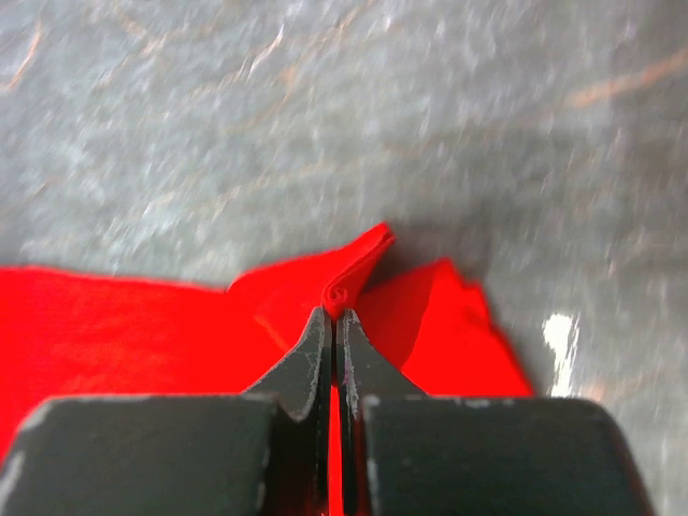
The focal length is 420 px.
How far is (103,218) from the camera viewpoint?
38.8cm

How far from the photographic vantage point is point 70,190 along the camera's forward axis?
40.4 centimetres

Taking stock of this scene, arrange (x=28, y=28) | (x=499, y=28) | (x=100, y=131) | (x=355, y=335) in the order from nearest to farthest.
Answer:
(x=355, y=335) → (x=499, y=28) → (x=100, y=131) → (x=28, y=28)

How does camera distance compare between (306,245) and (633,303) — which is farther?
(306,245)

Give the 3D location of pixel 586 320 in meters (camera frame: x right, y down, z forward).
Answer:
(0.139, 0.035, 0.237)

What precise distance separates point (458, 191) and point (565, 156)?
62mm

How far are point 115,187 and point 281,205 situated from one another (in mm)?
176

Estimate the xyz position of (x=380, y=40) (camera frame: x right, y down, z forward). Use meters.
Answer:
(0.025, -0.144, 0.276)

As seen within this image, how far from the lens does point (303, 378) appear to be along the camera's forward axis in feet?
0.279

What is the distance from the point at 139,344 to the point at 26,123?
0.262 metres

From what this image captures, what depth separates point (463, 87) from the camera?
0.841 feet

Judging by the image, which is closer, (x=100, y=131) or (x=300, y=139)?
(x=300, y=139)

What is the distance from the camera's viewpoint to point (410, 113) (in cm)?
27.0

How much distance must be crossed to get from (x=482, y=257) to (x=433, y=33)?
143 mm

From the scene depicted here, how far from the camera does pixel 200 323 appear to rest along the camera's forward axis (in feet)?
1.145

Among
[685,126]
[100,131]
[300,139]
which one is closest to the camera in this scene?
[685,126]

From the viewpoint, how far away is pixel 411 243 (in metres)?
0.275

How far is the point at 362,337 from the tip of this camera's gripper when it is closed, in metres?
0.037

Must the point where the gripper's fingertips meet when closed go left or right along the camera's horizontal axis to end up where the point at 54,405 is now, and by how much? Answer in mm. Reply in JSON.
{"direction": "left", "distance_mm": 22}

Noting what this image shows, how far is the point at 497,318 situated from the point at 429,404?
24.0 centimetres

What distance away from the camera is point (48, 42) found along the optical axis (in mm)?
405

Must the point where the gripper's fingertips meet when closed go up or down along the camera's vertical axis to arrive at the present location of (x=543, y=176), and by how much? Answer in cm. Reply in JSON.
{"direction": "up", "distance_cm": 6.8}

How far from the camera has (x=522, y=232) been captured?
9.75 inches

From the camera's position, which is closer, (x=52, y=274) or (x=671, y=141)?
(x=671, y=141)

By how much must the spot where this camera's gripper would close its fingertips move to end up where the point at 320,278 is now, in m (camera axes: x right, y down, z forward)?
(-0.013, -0.007, 0.144)

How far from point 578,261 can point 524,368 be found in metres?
0.070

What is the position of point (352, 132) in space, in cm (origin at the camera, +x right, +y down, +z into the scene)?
(0.7, -8.6, 28.7)
